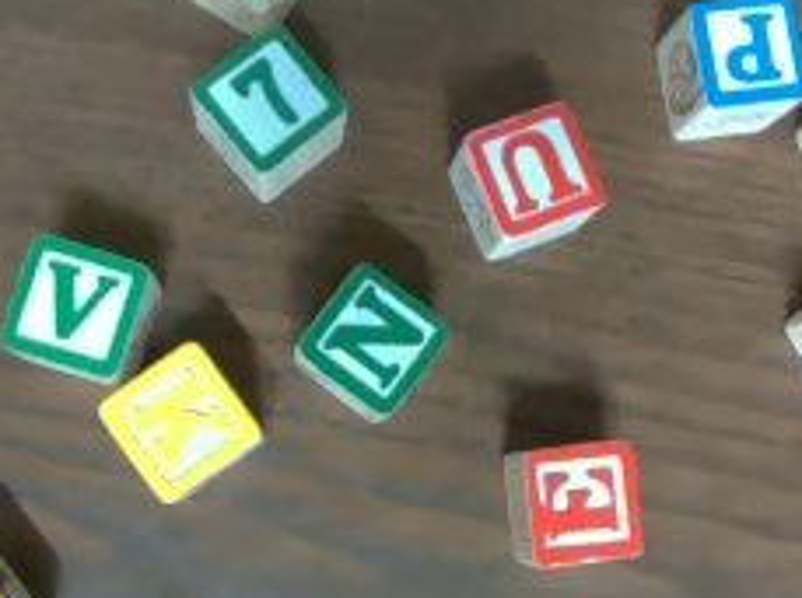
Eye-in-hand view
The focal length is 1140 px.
Query: From this vantage point, how far off is the green block at (x=369, y=344)?
a) 11 inches
b) 29 inches
c) 7 inches
d) 18 inches
Result: a
Query: Is the breadth of the yellow block at (x=176, y=414) smaller than 0.61 inches?
a) No
b) Yes
Result: a
Query: i wonder if the green block at (x=369, y=344) is wider than 2 inches
a) Yes
b) No
Result: b
